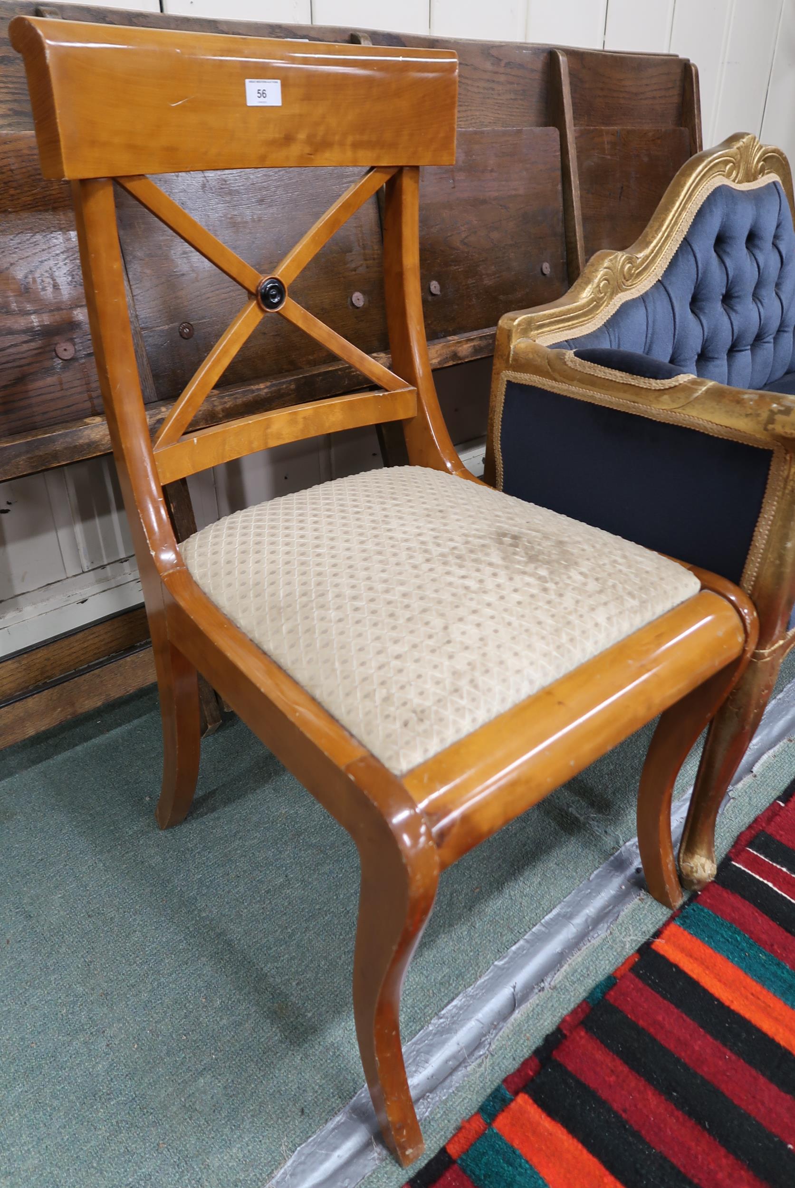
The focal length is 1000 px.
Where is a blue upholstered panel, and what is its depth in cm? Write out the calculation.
Location: (634, 476)
Endpoints: (501, 426), (755, 519)
Size in the image = √((755 − 501)² + (519 − 426)²) = 270 px
Physical size ≈ 35.1 cm
Distance = focal length × physical size / size in the image = 1000 × 35.1 / 270 = 130.0 cm
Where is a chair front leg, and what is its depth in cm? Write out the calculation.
Location: (386, 971)
Endpoints: (388, 826), (401, 1163)
Size in the image = √((401 − 388)² + (1163 − 826)²) = 337 px
Physical size ≈ 31.7 cm
Distance = focal length × physical size / size in the image = 1000 × 31.7 / 337 = 94.1 cm
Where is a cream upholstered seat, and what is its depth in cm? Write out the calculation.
Location: (427, 599)
Endpoints: (202, 588), (691, 595)
Size in the image = √((691 − 202)² + (595 − 588)²) = 489 px
Physical size ≈ 51.7 cm
Distance = focal length × physical size / size in the image = 1000 × 51.7 / 489 = 105.7 cm
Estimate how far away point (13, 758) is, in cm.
162.2
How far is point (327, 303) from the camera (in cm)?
152.8
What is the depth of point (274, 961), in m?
1.292
